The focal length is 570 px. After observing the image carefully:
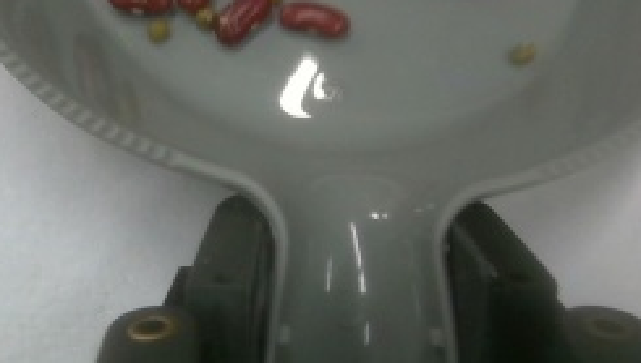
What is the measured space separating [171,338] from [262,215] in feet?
0.098

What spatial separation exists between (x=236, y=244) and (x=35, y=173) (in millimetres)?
69

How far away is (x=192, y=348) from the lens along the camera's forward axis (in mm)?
66

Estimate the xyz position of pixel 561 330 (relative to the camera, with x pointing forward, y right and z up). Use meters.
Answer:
(0.071, 0.030, -0.018)

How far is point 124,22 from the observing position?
0.133m

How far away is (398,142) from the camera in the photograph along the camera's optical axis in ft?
0.434

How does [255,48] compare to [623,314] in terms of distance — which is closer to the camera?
[623,314]

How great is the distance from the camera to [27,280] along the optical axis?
120mm

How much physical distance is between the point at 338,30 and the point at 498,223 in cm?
7.0

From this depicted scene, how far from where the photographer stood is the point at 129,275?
121 mm

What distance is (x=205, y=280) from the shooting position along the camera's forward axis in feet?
0.246

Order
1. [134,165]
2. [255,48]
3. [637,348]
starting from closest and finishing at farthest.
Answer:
[637,348], [134,165], [255,48]

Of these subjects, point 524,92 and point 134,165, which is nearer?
point 134,165

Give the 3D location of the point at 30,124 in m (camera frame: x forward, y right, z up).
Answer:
(0.126, -0.066, 0.013)

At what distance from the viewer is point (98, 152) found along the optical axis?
0.117 meters

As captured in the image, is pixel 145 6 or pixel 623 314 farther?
pixel 145 6

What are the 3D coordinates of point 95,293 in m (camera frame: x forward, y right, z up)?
(0.121, -0.049, -0.025)

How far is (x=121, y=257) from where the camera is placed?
0.124 meters

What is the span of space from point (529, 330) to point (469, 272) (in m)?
0.011

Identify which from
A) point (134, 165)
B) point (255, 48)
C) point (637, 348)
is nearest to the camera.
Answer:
point (637, 348)

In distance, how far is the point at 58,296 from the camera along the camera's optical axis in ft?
0.393

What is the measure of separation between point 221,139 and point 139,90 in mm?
21
